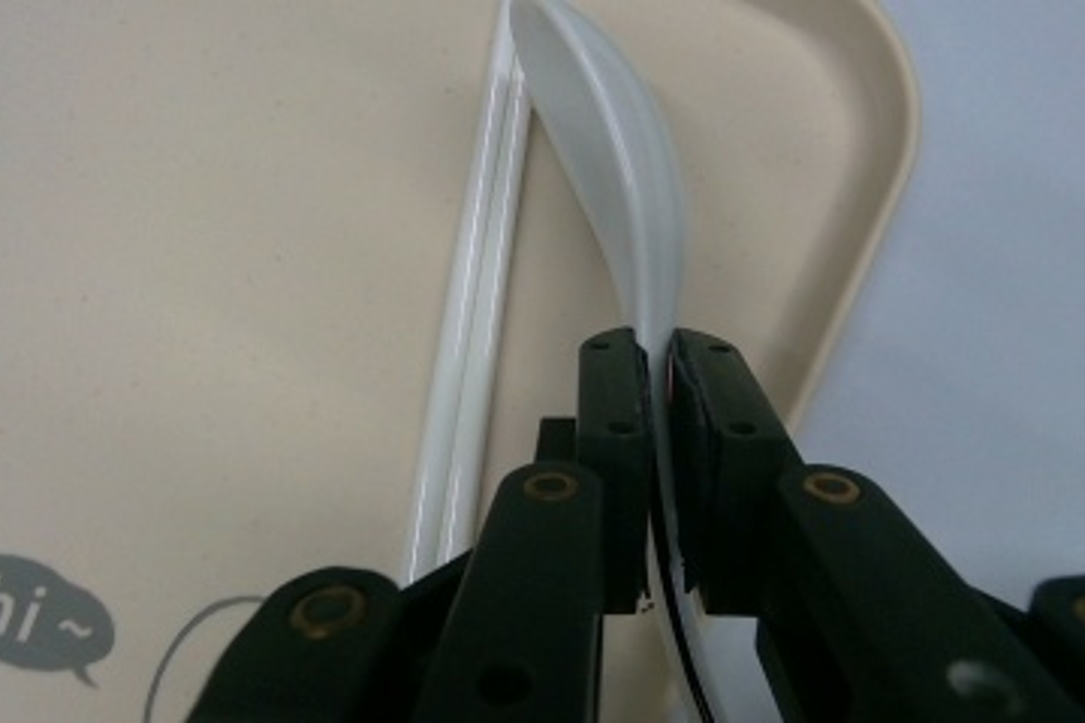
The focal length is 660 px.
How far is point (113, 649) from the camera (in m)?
0.122
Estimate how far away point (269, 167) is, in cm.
13.1
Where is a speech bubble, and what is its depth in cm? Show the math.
Position in the image: (34, 622)
Edge pixels: (17, 663), (48, 569)
Span in the image = sqrt((48 - 17)^2 + (663 - 569)^2) = 99 px
Real span ≈ 1.8 cm
Distance = focal length * real span / span in the image = 660 * 1.8 / 99 = 12.0 cm
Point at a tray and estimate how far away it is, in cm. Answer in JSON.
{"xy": [218, 149], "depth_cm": 13.1}
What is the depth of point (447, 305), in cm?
13.1
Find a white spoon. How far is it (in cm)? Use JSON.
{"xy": [589, 94], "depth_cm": 10.1}
